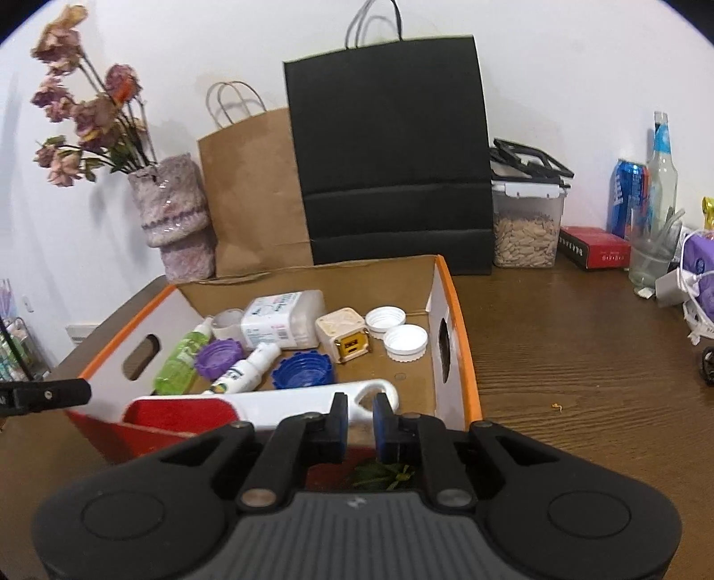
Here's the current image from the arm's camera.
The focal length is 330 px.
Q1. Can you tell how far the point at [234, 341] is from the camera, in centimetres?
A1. approx. 33.6 centimetres

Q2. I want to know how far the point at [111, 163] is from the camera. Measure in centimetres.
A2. approx. 42.9 centimetres

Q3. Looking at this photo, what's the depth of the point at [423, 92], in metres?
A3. approx. 0.325 metres

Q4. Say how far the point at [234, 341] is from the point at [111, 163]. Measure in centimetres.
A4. approx. 45.7 centimetres

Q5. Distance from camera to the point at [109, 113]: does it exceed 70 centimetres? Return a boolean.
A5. false

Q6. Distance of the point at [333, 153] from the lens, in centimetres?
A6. approx. 39.3 centimetres

